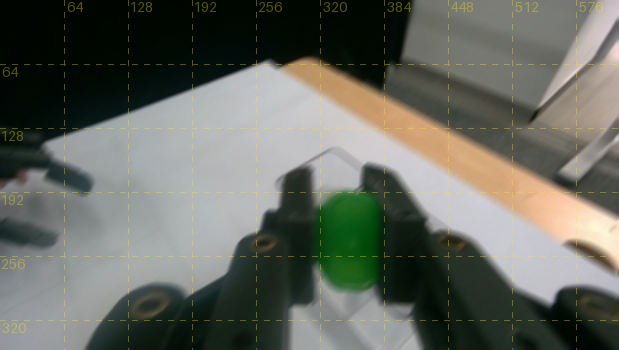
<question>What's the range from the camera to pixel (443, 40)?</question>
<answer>The depth is 160.7 centimetres.</answer>
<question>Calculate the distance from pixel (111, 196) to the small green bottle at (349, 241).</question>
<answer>My estimate is 37.4 centimetres.</answer>
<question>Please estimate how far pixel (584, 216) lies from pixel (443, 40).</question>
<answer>Approximately 150.3 centimetres.</answer>
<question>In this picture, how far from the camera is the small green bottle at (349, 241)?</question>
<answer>That's 8.6 centimetres.</answer>
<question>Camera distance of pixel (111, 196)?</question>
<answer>37.0 centimetres or so.</answer>
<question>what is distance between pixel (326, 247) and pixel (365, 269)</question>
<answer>Approximately 1.2 centimetres.</answer>
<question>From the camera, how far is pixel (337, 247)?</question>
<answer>Somewhere near 8.6 centimetres.</answer>
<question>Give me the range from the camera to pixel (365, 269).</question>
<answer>Approximately 8.6 centimetres.</answer>
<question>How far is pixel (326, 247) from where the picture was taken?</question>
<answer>It's roughly 8.7 centimetres from the lens.</answer>
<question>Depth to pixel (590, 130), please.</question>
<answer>I'd estimate 141.6 centimetres.</answer>
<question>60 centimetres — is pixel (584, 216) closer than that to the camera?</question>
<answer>Yes.</answer>
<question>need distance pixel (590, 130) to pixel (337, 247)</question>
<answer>Looks like 184.4 centimetres.</answer>
